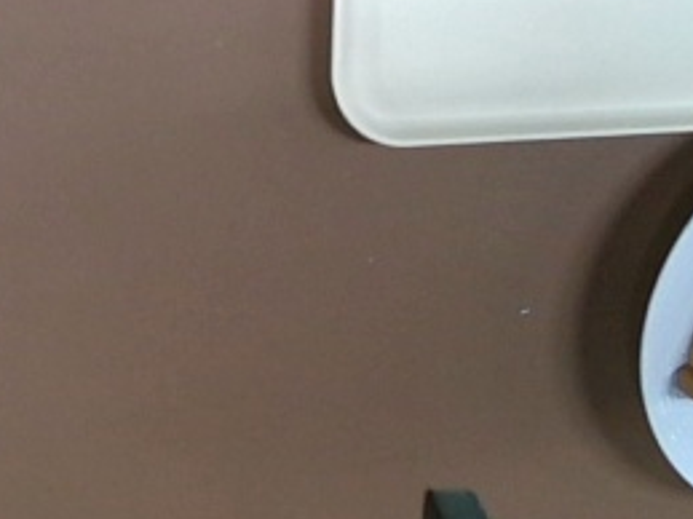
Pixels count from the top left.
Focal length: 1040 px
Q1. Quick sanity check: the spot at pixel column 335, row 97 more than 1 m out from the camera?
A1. No

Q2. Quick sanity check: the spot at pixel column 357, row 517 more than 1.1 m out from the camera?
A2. No

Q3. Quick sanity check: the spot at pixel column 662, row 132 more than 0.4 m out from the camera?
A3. Yes

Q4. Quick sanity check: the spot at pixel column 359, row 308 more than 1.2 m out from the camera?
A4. No

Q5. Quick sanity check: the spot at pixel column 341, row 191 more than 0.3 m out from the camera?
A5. Yes

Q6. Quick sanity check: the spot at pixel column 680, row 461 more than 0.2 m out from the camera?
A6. Yes

